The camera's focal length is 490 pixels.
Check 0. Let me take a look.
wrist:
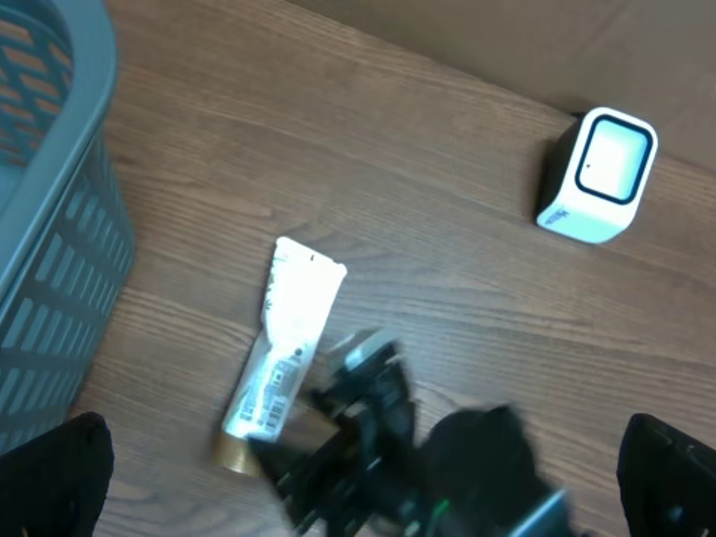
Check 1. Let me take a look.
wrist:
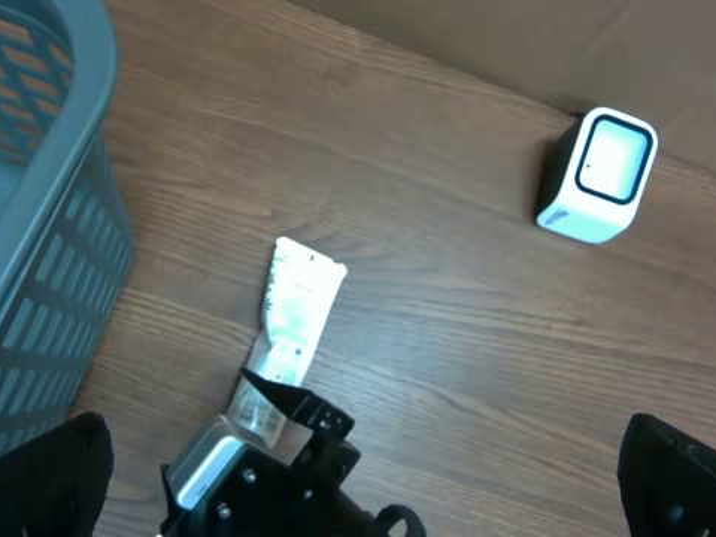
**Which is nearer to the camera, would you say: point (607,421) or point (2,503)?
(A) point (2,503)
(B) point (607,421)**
A

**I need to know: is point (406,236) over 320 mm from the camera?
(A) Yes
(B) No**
A

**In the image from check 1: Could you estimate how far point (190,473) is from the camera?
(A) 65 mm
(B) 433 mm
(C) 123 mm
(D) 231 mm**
D

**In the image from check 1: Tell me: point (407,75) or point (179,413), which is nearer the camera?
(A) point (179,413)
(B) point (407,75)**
A

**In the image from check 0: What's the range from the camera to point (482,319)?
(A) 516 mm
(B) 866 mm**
A

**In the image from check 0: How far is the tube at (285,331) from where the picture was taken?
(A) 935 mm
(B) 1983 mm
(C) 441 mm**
C

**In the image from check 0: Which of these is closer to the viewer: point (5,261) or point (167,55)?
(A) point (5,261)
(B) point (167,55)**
A

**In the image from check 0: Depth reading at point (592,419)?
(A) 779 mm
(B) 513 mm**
B

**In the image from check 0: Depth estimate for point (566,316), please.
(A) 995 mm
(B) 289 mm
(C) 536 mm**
C

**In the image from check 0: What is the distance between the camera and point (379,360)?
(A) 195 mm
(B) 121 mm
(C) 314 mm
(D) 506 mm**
C

